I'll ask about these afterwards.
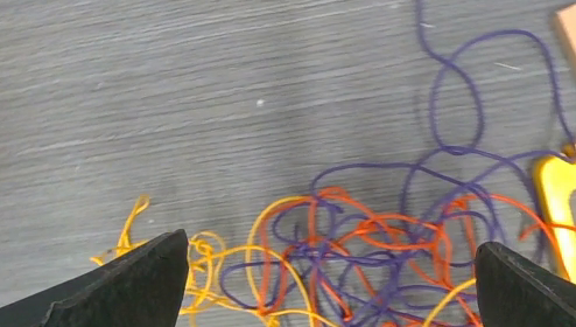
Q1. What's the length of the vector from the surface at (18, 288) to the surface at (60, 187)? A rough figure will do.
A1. My estimate is 68 mm.

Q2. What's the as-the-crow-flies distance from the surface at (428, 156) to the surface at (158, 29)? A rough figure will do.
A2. About 164 mm.

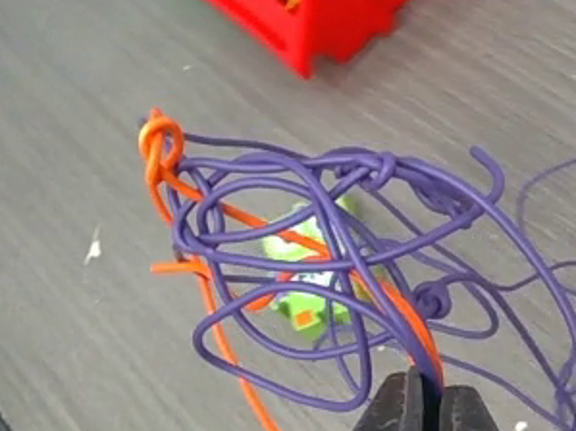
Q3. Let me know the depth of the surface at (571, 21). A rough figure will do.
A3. I'd say 437 mm.

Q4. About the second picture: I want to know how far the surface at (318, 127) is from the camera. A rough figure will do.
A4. Somewhere near 482 mm.

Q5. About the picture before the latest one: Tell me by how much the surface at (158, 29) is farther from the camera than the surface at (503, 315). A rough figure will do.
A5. My estimate is 174 mm.

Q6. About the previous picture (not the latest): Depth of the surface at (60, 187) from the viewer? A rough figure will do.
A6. Around 305 mm.

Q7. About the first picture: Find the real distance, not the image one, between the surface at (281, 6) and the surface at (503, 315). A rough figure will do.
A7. Around 207 mm.

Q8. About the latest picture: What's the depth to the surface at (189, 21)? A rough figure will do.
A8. About 569 mm.

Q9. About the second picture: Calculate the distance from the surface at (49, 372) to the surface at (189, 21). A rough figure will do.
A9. I'd say 236 mm.

